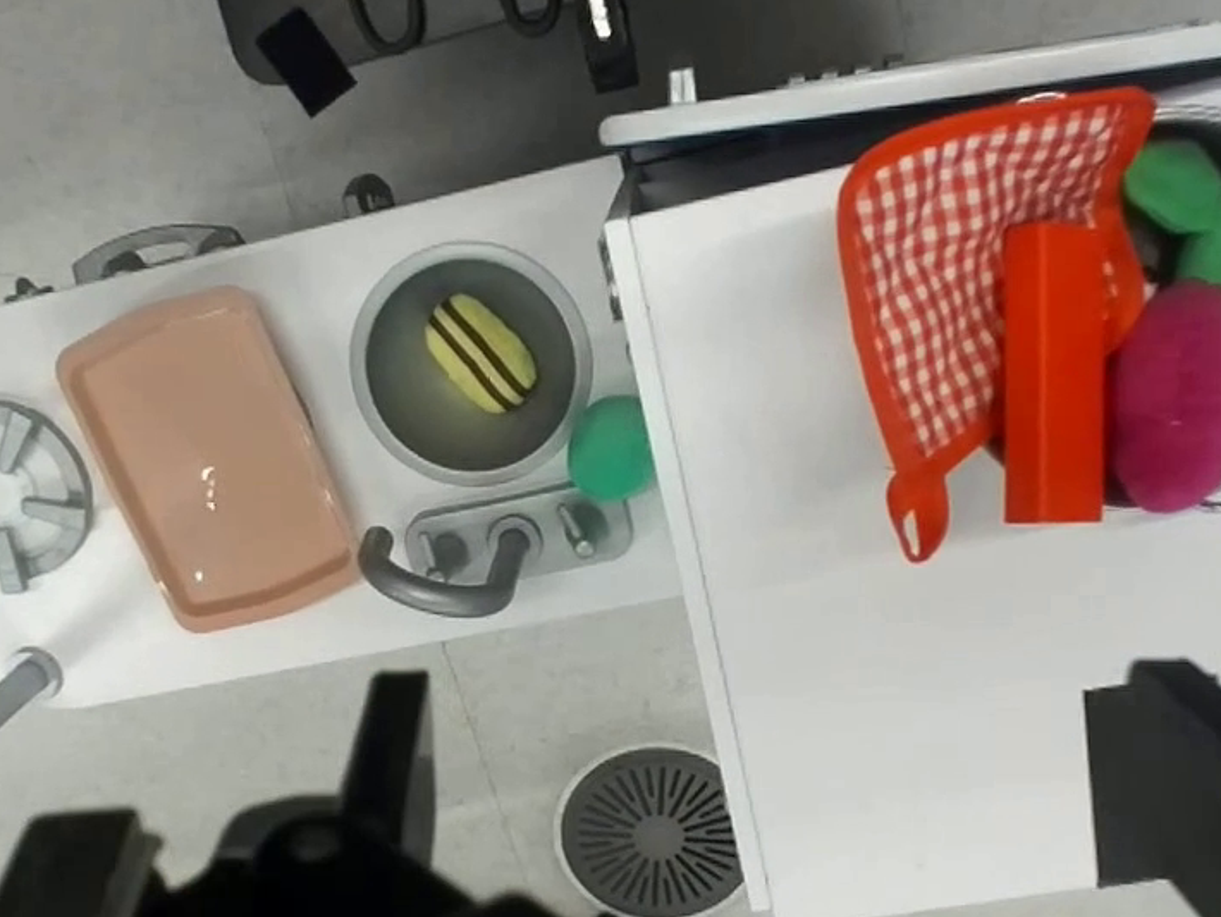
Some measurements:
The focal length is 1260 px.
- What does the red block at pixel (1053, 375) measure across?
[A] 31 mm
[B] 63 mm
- A
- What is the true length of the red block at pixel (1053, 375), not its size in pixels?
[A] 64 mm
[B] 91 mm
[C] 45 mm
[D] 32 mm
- B
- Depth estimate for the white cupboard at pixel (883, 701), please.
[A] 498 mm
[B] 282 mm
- A
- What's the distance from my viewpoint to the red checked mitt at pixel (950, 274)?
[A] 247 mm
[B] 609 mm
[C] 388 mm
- C
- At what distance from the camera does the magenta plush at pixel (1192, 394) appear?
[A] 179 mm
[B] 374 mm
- B
